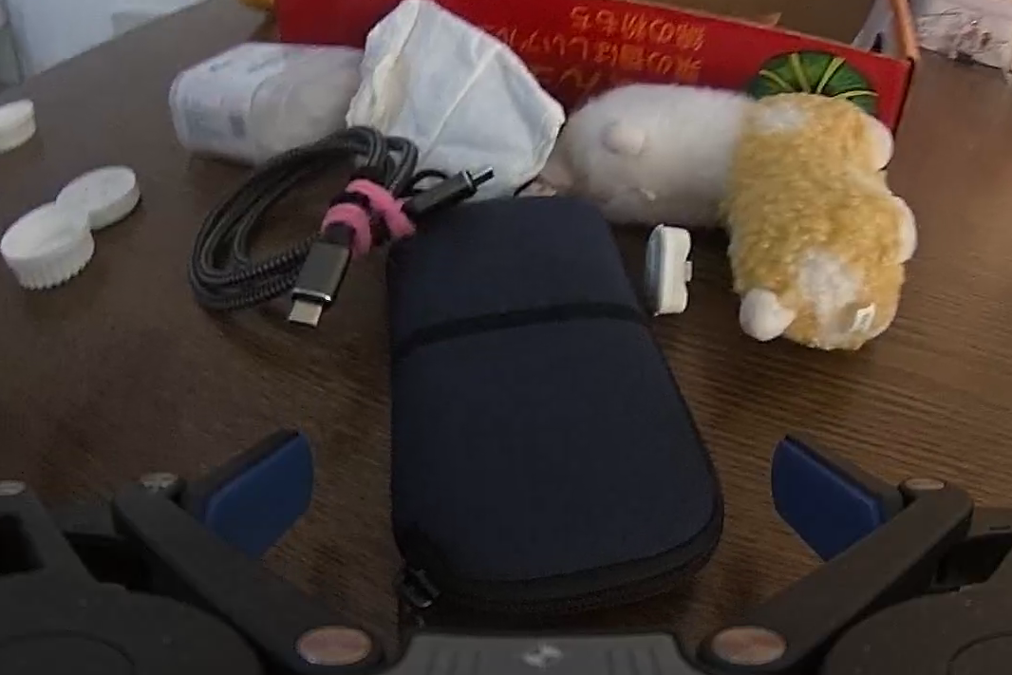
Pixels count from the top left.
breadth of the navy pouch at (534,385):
0.069 m
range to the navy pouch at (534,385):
0.161 m
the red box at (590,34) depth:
0.296 m
